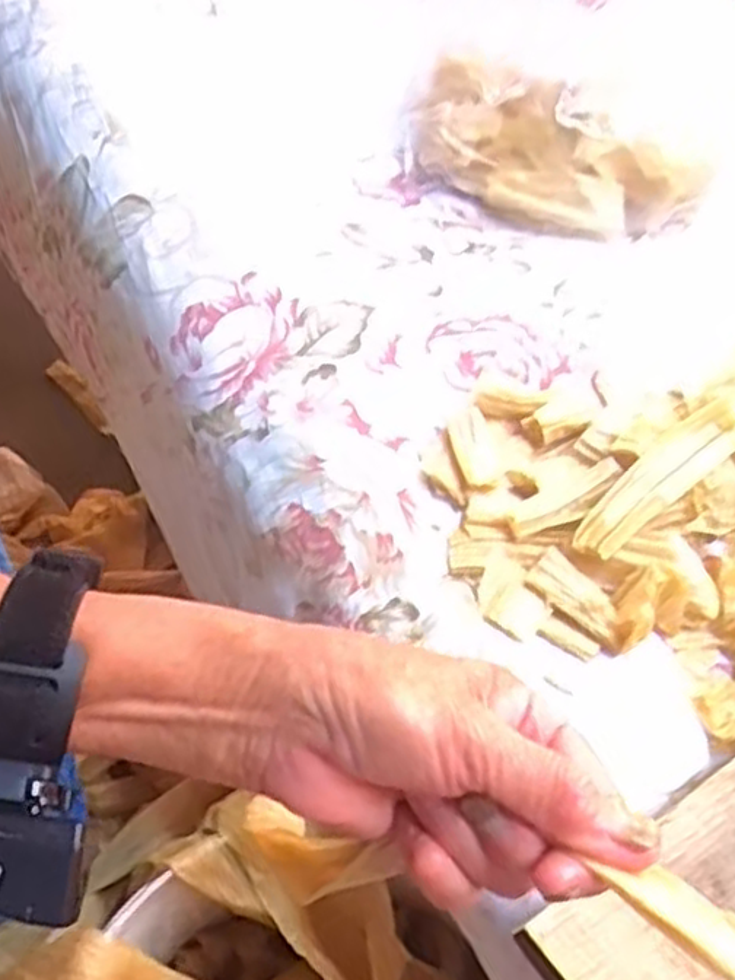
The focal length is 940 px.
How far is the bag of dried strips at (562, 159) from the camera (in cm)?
51.7
